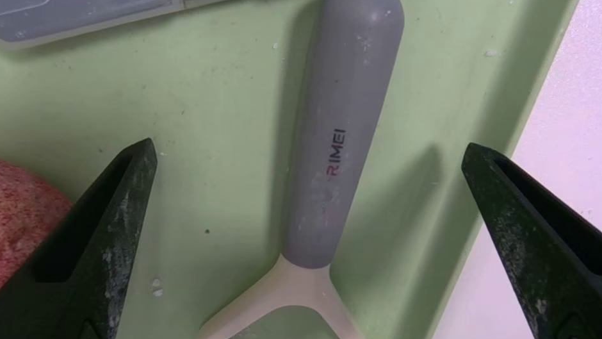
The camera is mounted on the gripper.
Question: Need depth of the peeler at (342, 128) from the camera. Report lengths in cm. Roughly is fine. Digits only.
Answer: 11

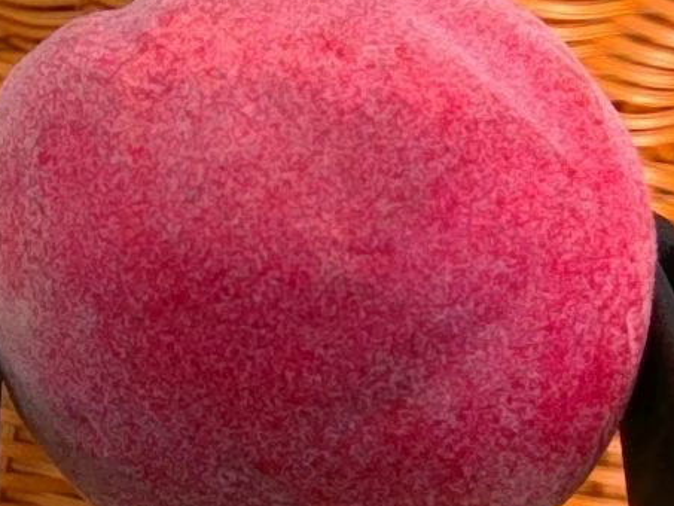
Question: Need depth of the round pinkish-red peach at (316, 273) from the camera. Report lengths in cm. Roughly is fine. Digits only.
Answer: 8

